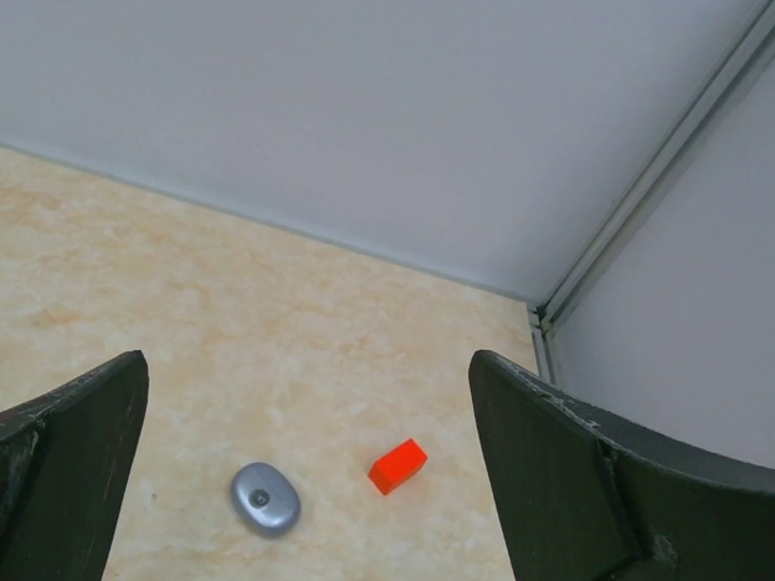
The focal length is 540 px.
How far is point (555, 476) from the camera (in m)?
0.096
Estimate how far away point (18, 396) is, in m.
0.475
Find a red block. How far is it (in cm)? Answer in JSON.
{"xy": [398, 466], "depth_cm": 49.1}
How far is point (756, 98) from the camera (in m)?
0.521
